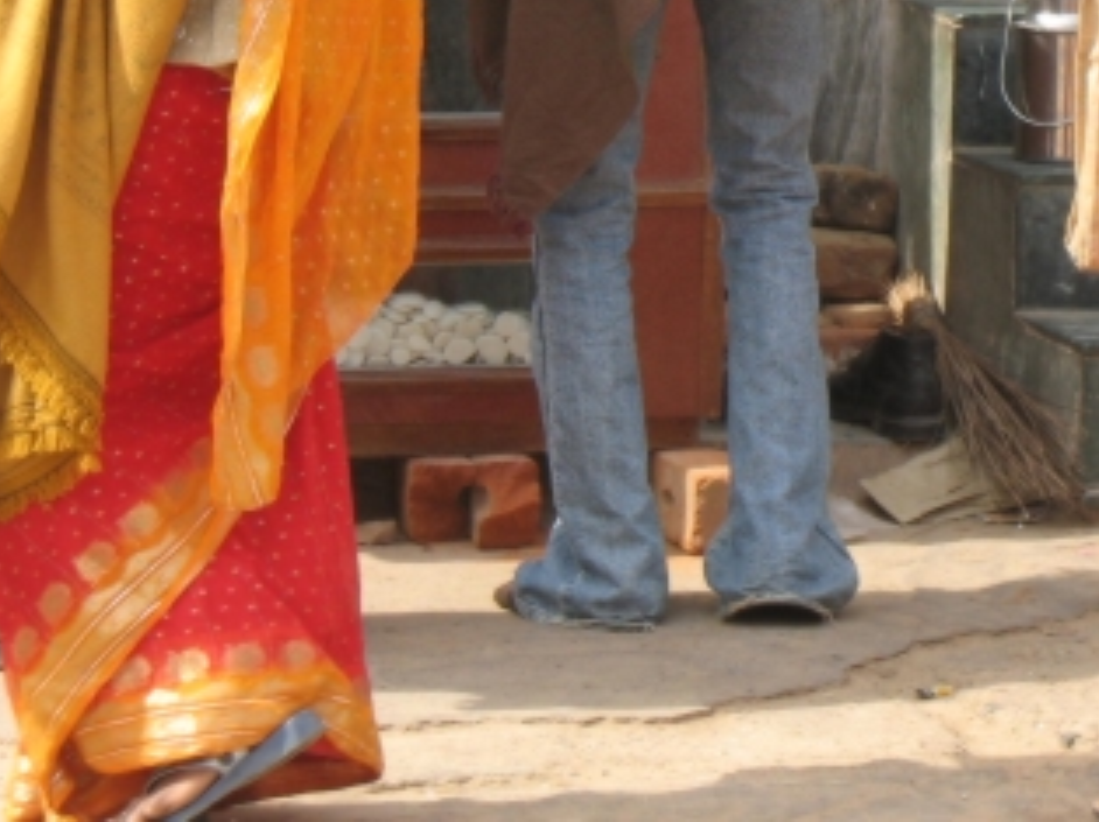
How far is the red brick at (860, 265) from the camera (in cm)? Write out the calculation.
Opposite edges: (815, 265), (898, 265)
Real span ≈ 14.9 cm
Apparent span = 898 - 815 = 83 px
Focal length ≈ 7770 px
Depth = focal length × real span / apparent span = 7770 × 14.9 / 83 = 1394.9 cm
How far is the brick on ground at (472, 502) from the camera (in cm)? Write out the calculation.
Opposite edges: (400, 500), (543, 500)
Real span ≈ 21.7 cm
Apparent span = 543 - 400 = 143 px
Depth = focal length × real span / apparent span = 7770 × 21.7 / 143 = 1179.1 cm
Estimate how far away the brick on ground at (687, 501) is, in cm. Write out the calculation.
Opposite edges: (694, 446), (694, 555)
Real span ≈ 16.5 cm
Apparent span = 555 - 446 = 109 px
Depth = focal length × real span / apparent span = 7770 × 16.5 / 109 = 1176.2 cm
